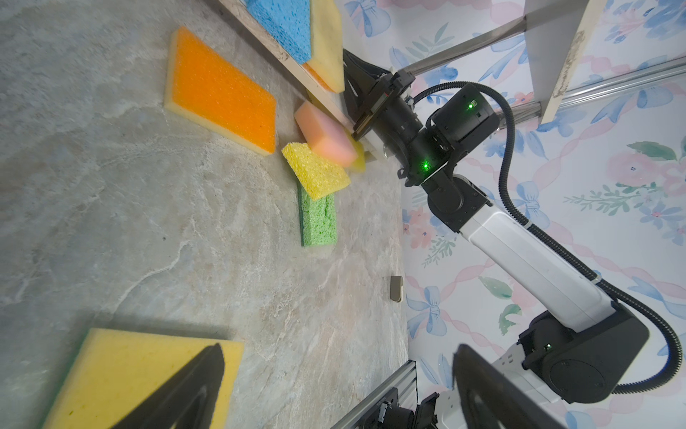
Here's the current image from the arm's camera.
Along the approach vector, what's the offset from the TCP to the blue sponge seen at (282,16)? Give it in m. Round it. Leave out the unit.
0.24
The blue sponge seen at (282,16) left of the gripper?
Yes
How far are the pincers' tips from the tan-yellow sponge seen at (322,177)? Give it in m. Round it. Leave out the unit.
0.27
Work out how far the pink sponge seen at (329,143) is from the camera's viewpoint. Give it in m. Round it. Leave out the unit.
0.36
Say whether I should move up or down, in my camera's view, to point at the blue sponge seen at (282,16).
up
How far must the end effector travel sideways and vertically to aim directly at the pink sponge seen at (329,143)? Give it in m. Round it.
left 0.01; up 0.02
